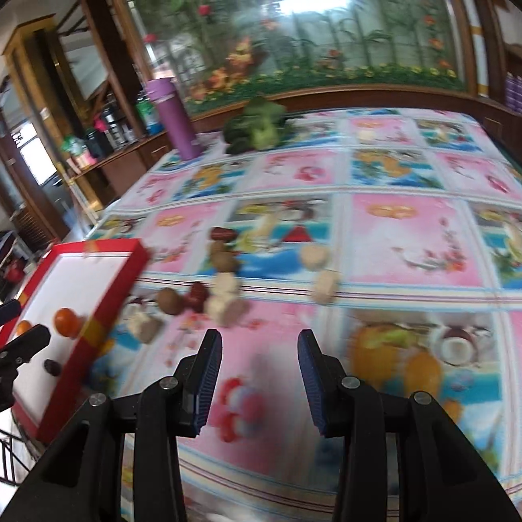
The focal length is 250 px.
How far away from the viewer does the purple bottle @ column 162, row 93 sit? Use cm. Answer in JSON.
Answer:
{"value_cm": 40.4}
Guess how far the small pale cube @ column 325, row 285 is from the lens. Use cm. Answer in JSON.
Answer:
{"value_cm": 17.0}
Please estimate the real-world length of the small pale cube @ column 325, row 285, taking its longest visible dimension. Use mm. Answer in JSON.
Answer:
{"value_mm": 25}
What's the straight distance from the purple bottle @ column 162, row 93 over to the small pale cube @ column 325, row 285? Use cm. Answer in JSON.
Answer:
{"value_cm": 52.7}
